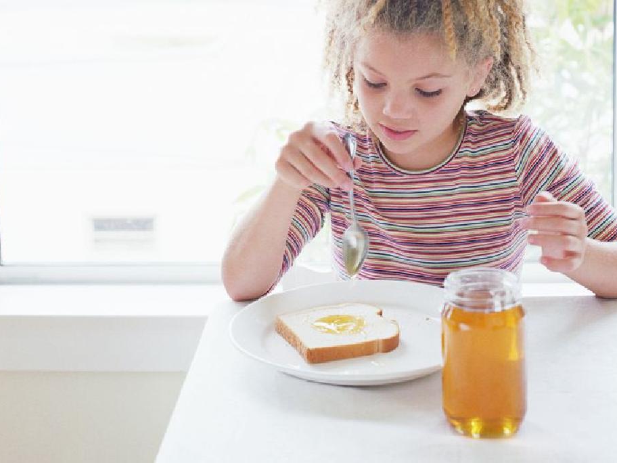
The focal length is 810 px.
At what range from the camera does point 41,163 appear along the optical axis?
1878mm

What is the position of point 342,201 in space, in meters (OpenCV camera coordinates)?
(0.06, -0.05, 1.33)

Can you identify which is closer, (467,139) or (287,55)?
(467,139)

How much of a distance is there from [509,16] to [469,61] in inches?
5.8

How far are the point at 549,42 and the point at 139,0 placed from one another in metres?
0.92

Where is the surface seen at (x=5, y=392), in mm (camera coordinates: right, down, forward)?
(-630, 334, 1680)

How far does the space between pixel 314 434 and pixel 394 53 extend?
55 centimetres

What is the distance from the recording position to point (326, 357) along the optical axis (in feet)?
2.85

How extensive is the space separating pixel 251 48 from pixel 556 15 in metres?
0.68

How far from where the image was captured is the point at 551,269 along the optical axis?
1.02 meters

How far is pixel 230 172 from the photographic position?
6.16ft

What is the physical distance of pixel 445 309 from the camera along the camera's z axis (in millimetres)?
721

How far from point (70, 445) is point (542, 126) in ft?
4.12

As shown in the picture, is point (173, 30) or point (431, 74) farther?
point (173, 30)

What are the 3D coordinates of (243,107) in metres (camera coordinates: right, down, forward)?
(-0.15, -0.28, 1.85)

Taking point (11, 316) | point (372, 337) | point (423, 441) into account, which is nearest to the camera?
point (423, 441)

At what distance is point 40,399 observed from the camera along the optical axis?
66.2 inches

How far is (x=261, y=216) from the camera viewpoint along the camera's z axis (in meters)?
1.23

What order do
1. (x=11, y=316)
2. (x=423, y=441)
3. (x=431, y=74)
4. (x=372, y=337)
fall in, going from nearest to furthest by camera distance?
(x=423, y=441)
(x=372, y=337)
(x=431, y=74)
(x=11, y=316)

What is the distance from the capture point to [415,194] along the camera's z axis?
1.32 m

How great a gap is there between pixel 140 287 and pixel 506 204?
2.90ft

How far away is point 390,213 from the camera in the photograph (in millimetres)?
1331
